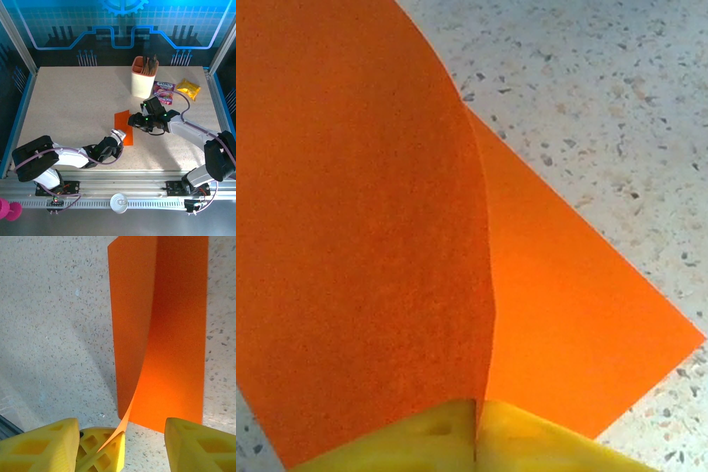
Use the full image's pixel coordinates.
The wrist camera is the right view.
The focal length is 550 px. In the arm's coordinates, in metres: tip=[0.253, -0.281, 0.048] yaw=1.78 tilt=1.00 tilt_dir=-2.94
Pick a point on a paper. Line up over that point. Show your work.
Paper: at (328, 205)
Where the gripper would land: (474, 463)
Offset right in the image ≈ -0.041 m
Offset up in the image ≈ 0.066 m
Image right, in the arm's axes = (cos(yaw), sin(yaw)) = (cos(1.78), sin(1.78)) = (-0.208, 0.978)
Image up, in the arm's axes = (-sin(yaw), cos(yaw)) = (-0.978, -0.208)
Move = offset right × image right + offset up × image up = -0.041 × (-0.208, 0.978) + 0.066 × (-0.978, -0.208) = (-0.056, -0.054) m
Goal = tip + move = (0.253, -0.281) + (-0.056, -0.054) = (0.197, -0.335) m
Distance to move = √((-0.056)² + (-0.054)²) = 0.078 m
Lined up before moving (within 0.02 m)? 0.078 ≥ 0.02, so no
